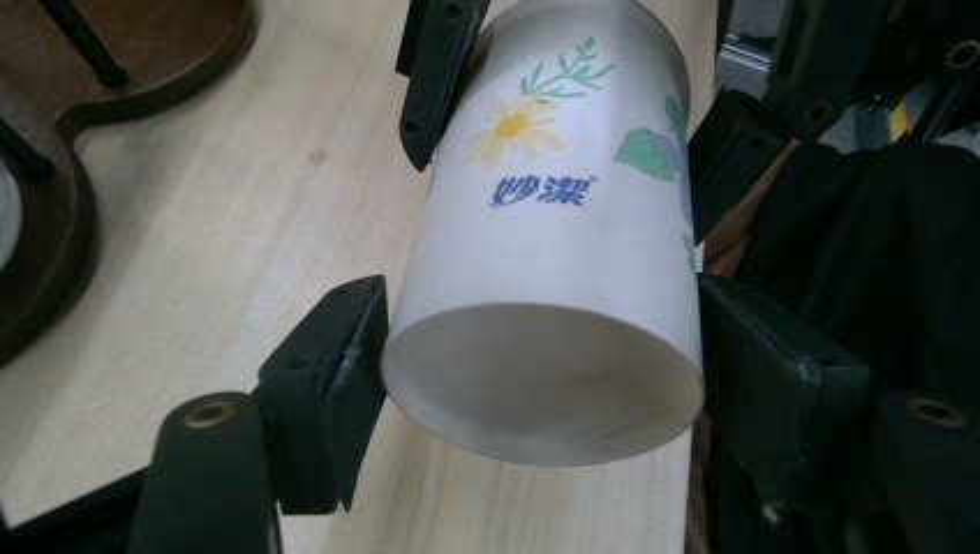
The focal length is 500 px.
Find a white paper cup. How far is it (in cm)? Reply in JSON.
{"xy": [542, 358], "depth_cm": 6.7}
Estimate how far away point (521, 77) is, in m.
0.09
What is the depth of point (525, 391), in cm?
7.3
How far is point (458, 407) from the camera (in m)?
0.08
